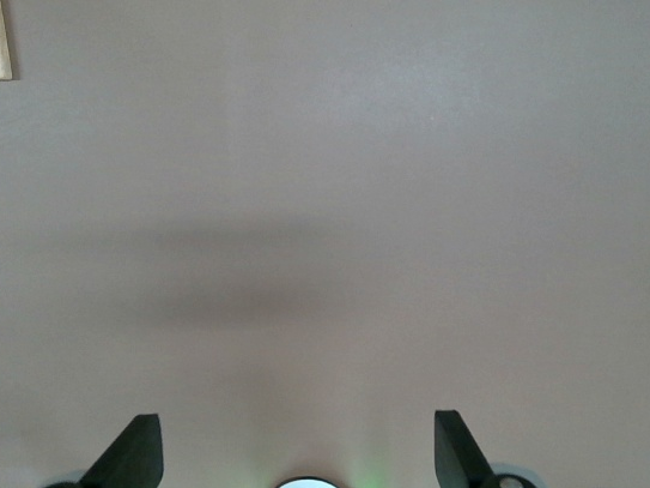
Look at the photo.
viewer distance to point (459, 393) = 26.8 in
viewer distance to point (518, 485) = 3.9 in
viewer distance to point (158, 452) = 5.9 in
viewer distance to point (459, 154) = 24.0 in
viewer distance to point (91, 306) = 26.2 in
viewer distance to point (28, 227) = 25.3 in
